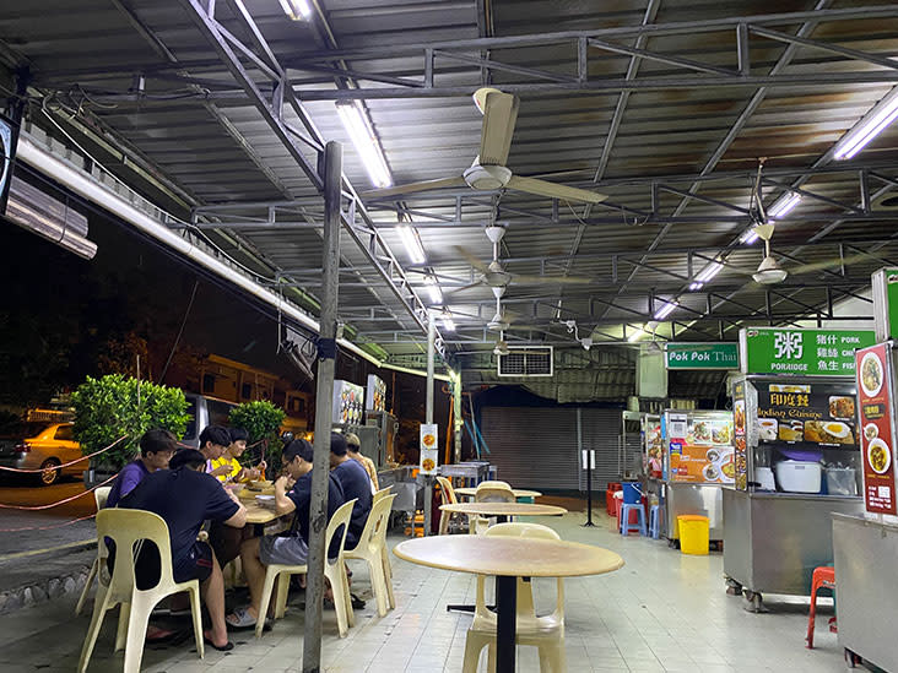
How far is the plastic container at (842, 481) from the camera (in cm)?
630.5
